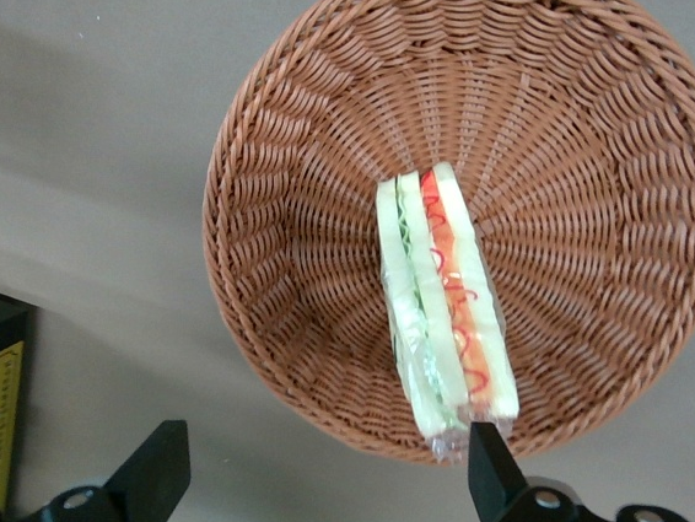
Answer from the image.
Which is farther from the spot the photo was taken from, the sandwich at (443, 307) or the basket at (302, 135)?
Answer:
basket
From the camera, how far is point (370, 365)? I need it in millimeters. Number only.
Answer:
340
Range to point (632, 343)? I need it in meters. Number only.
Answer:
0.283
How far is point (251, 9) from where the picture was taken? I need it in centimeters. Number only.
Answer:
30.4
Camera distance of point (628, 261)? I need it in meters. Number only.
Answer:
0.294
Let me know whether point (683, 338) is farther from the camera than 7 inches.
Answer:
yes
